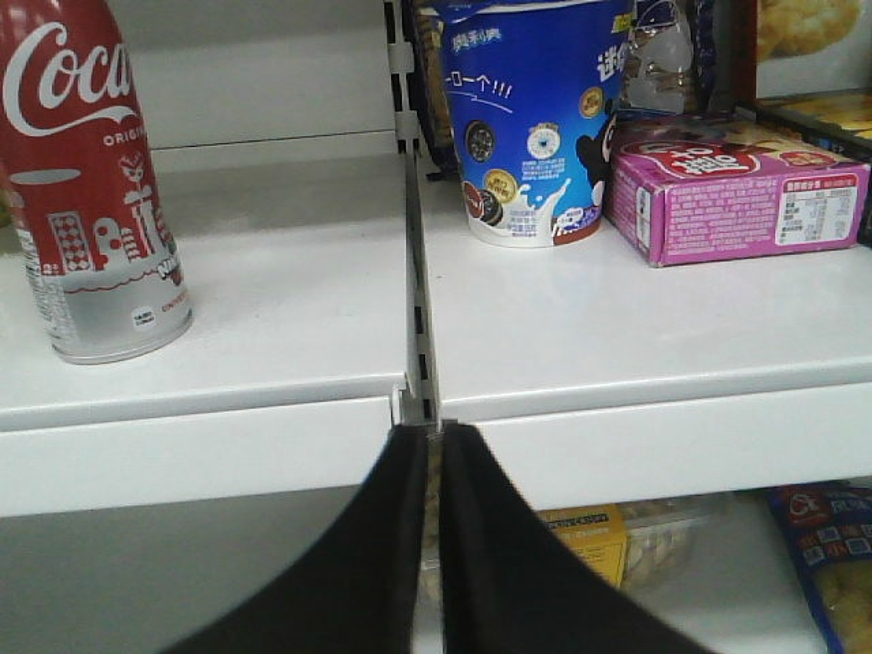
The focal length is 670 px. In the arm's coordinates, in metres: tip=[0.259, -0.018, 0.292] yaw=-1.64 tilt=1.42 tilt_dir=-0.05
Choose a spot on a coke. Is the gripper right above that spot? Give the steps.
Coke: pixel (76, 173)
Going straight down, the gripper lands at: (448, 608)
Offset right in the picture ≈ -0.116 m
Offset up in the picture ≈ 0.123 m
Picture right, in the arm's axes = (cos(yaw), sin(yaw)) = (cos(-1.64), sin(-1.64)) = (-0.069, -0.998)
Picture up, in the arm's axes = (-sin(yaw), cos(yaw)) = (0.998, -0.069)
Move = offset right · picture right + offset up · picture up = -0.116 · (-0.069, -0.998) + 0.123 · (0.998, -0.069) = (0.131, 0.107) m
Target = tip + move = (0.259, -0.018) + (0.131, 0.107) = (0.390, 0.089) m
Length of the move = √(0.131² + 0.107²) = 0.169 m
Lined up (within 0.02 m)? 0.169 ≥ 0.02, so no
